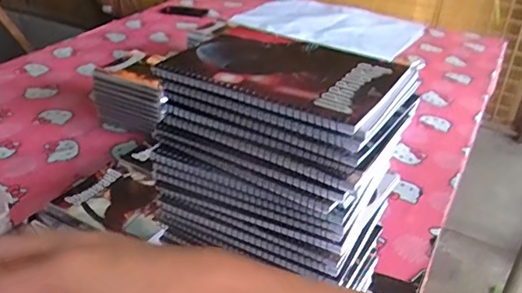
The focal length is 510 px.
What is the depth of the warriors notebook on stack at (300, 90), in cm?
46.6
